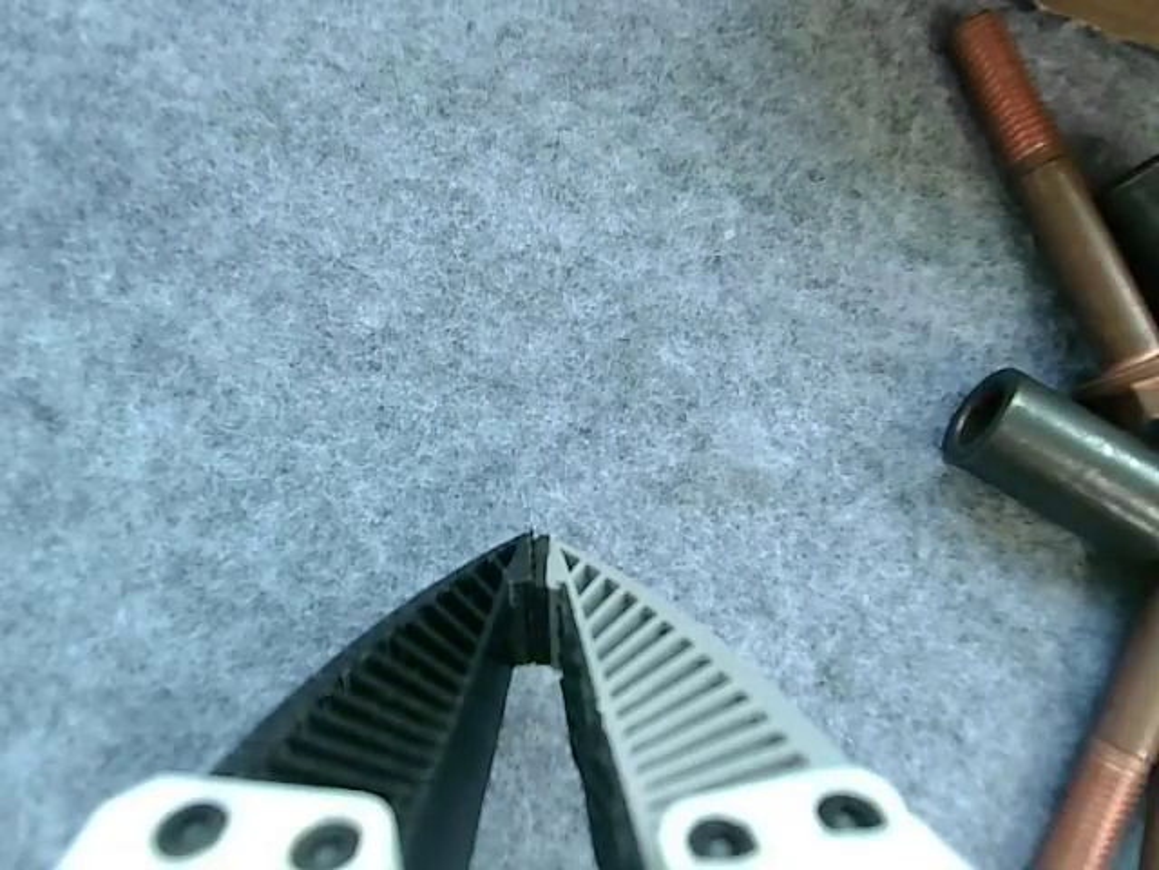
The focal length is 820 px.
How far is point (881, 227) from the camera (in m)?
0.132
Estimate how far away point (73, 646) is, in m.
0.117
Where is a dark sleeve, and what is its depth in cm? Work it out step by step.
Location: (1060, 463)
Edge pixels: (1040, 513), (1095, 417)
Apparent size = √((1095 − 1040)² + (513 − 417)²) = 111 px
True size ≈ 1.6 cm
Depth = focal length × true size ÷ apparent size = 820 × 1.6 ÷ 111 = 11.8 cm
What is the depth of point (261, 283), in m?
0.122
